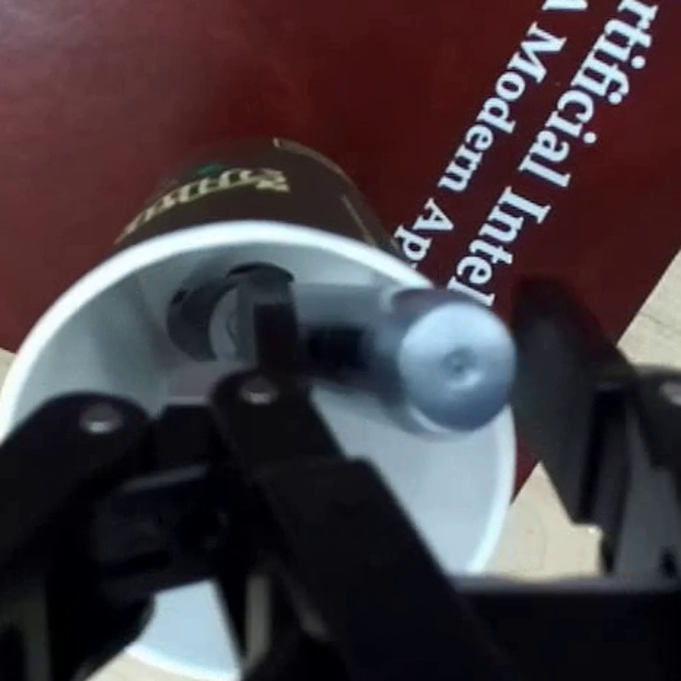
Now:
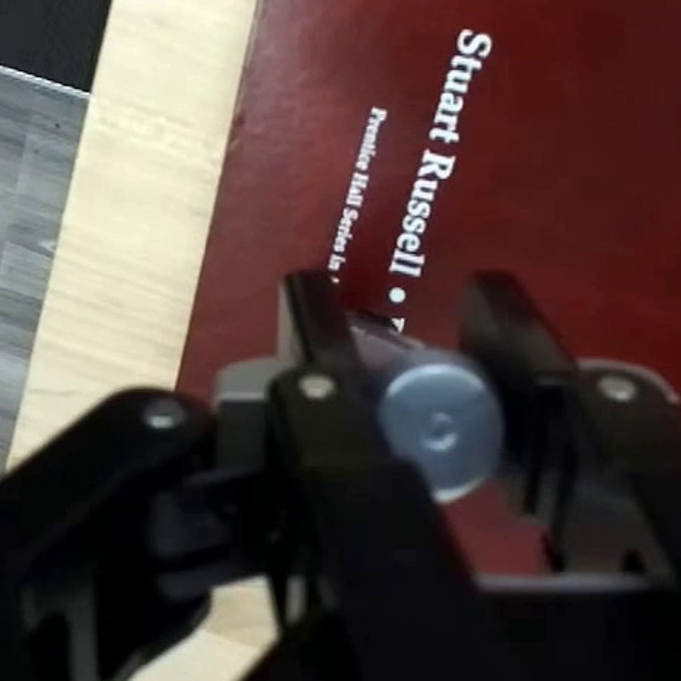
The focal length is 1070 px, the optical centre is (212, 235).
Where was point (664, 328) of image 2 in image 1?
[239, 61]
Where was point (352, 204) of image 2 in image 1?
out of view
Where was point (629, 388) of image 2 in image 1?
on the gripper
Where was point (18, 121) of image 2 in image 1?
out of view
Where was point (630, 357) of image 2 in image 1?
[204, 88]
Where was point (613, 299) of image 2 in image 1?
[194, 22]
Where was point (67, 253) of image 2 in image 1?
out of view
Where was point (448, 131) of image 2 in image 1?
out of view
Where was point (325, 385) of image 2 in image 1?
on the gripper
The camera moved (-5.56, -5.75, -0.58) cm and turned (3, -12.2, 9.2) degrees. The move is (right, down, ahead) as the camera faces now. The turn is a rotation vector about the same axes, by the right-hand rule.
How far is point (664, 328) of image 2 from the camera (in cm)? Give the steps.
Same point in image 1: (239, 61)
Lens distortion: small
Corrected for the turn = (239, 61) rotated by (-3, 12.2, -9.2) degrees = (445, 94)
Disparity in y = 94 - 328 = -234 px
Pixels from centre = 94 - 235 = -141 px
Depth = (focal length × move down - pixels from centre × move ahead) / disparity = (1070 × (-5.75) - (-141) × (-0.58)) / (-234) = (-6152.5 - 81.78) / (-234) = -6234.28 / (-234) = 26.6 cm
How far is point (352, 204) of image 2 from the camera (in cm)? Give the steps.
Same point in image 1: out of view, so can't triangulate
Depth by eye ≈ 27.0 cm
